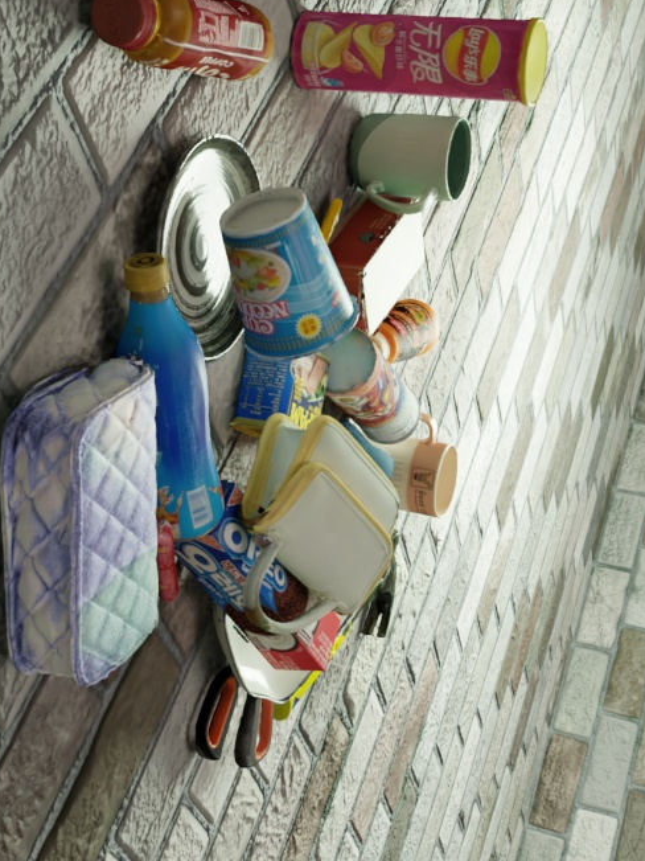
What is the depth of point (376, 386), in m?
1.19
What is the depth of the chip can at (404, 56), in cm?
103.9
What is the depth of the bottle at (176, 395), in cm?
87.7
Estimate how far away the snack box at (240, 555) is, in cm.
101.8
